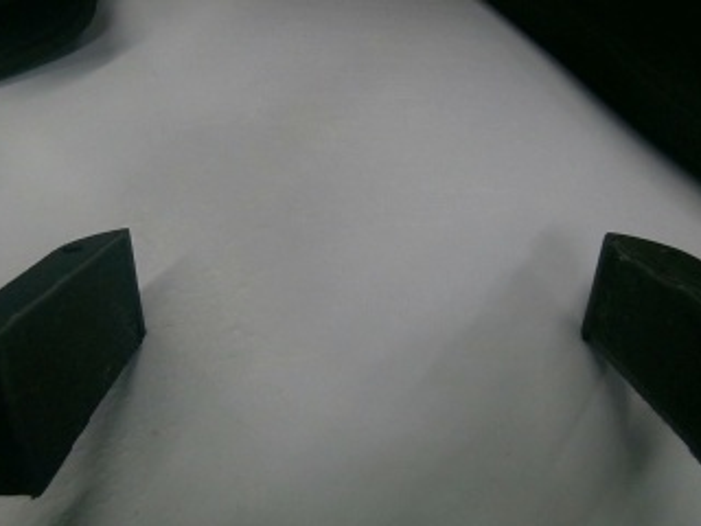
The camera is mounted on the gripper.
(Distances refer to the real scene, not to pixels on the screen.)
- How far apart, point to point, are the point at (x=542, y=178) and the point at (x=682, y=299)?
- 56 millimetres.
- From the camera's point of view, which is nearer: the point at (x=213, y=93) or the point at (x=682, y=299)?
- The point at (x=682, y=299).
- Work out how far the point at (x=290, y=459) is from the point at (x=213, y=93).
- 90 millimetres.
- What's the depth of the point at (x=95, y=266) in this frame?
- 72 millimetres.
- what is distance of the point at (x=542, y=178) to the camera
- 117 millimetres.
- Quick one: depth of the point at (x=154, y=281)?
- 100 millimetres.
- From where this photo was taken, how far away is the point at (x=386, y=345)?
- 98 millimetres.
